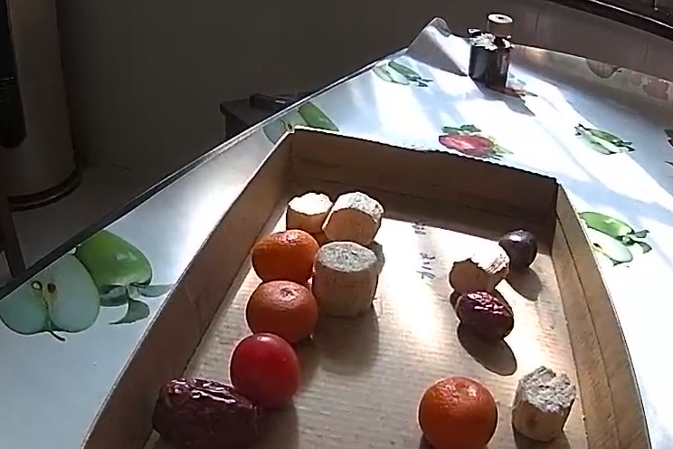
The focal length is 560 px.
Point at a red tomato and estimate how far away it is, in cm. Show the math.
Position in the image: (262, 364)
Edge pixels: (265, 333), (265, 407)
Apparent size = 407 - 333 = 74 px
Actual size ~ 3.1 cm
Depth = focal length * actual size / apparent size = 560 * 3.1 / 74 = 23.5 cm
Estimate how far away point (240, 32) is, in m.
1.556
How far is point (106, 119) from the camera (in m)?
1.989
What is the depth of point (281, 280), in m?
0.287
